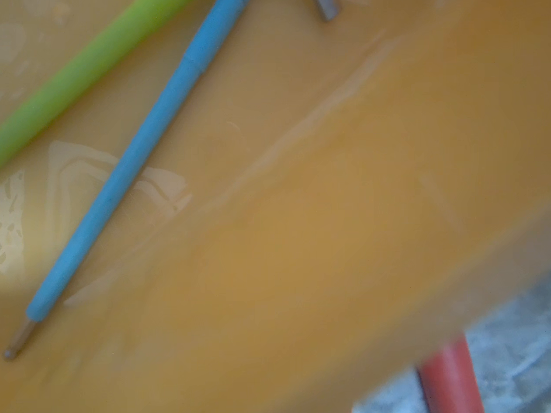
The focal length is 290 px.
<question>How far away does the blue-sleeved hex key at (135, 151) sit from the point where this was shot? Use a full sentence.</question>
<answer>The photo places the blue-sleeved hex key at (135, 151) at a depth of 76 millimeters.</answer>
<question>Using depth, how far is the green-sleeved hex key at (54, 101) from the spot at (53, 188)? Use a full sentence.</question>
<answer>A straight line from the green-sleeved hex key at (54, 101) to the spot at (53, 188) would be 24 millimeters long.</answer>
<question>Say how far the blue-sleeved hex key at (135, 151) is from the spot at (130, 41). Use a full sentence.</question>
<answer>Going straight from the blue-sleeved hex key at (135, 151) to the spot at (130, 41) covers 27 millimeters.</answer>
